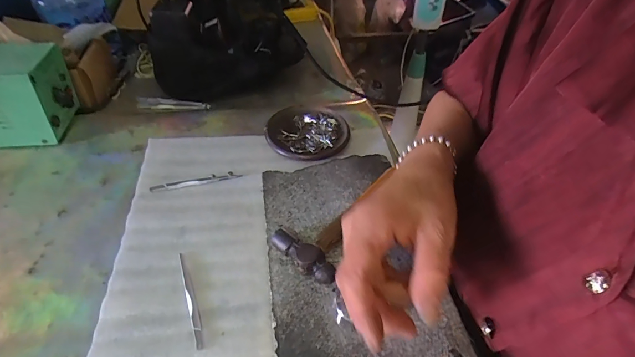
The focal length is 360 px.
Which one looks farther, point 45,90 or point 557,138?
point 45,90

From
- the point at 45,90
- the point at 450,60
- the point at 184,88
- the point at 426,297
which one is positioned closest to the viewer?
the point at 426,297

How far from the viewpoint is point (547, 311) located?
0.222 metres

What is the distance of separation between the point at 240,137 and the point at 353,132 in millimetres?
160

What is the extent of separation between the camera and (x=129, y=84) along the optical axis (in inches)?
24.42

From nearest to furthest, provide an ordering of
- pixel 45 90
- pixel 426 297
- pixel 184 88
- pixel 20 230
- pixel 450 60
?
pixel 426 297, pixel 20 230, pixel 45 90, pixel 184 88, pixel 450 60

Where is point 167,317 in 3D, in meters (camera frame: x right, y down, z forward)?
(-0.140, 0.129, 0.339)

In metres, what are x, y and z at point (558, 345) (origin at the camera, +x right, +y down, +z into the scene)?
(0.143, 0.100, 0.217)

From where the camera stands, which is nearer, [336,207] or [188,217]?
[336,207]

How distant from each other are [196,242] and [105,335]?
0.115 m

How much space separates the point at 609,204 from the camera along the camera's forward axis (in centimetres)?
20.1

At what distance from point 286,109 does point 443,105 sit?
0.238m

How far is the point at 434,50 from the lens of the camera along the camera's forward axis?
1.499m

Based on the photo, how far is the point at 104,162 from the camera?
0.468 m

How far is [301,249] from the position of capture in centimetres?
30.6

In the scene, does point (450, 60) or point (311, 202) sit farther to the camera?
point (450, 60)

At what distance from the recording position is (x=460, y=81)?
0.365 meters

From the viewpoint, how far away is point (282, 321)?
28.5 centimetres

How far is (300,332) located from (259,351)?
0.066 metres

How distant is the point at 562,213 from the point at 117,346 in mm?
359

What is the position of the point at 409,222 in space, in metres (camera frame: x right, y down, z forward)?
(0.057, 0.027, 0.228)

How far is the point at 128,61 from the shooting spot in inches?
28.32

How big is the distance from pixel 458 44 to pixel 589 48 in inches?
58.73
